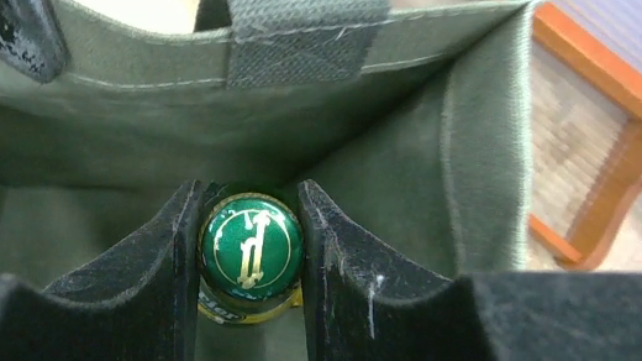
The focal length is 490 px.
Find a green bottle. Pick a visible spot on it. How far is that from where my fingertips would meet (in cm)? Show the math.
Where the fingertips would meet: at (251, 189), depth ≈ 15.0 cm
Green bottle: at (267, 230), depth ≈ 10.2 cm
Ahead = object depth - fingertip depth = 10.2 - 15.0 = -4.8 cm
Right of the fingertips ≈ 0.4 cm
Down from the fingertips ≈ 0.4 cm
Distance = √(ahead² + right² + down²) = √((-4.8)² + 0.4² + 0.4²) = 4.8 cm
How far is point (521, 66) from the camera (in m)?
0.129
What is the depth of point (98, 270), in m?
0.079
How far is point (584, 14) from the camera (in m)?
0.459
